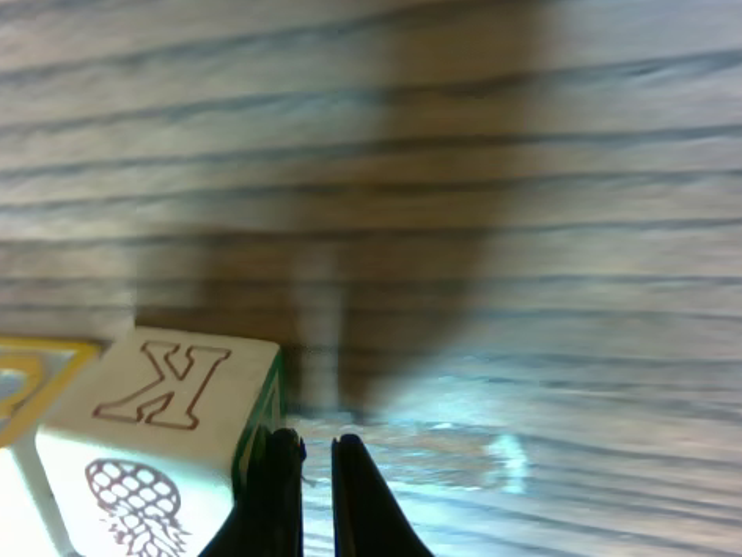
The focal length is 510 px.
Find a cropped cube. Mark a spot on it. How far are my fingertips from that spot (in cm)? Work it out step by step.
Where the fingertips would meet: at (332, 459), depth: about 9.5 cm
Cropped cube: at (146, 446), depth: about 7.6 cm
Ahead = object depth - fingertip depth = 7.6 - 9.5 = -1.9 cm
Right of the fingertips: about -2.8 cm
Down from the fingertips: about -0.9 cm
Straight-line distance = sqrt(ahead^2 + right^2 + down^2) = sqrt((-1.9)^2 + (-2.8)^2 + (-0.9)^2) = 3.5 cm
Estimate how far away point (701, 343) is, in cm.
8.3
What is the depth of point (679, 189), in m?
0.072
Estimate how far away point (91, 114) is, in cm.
8.1
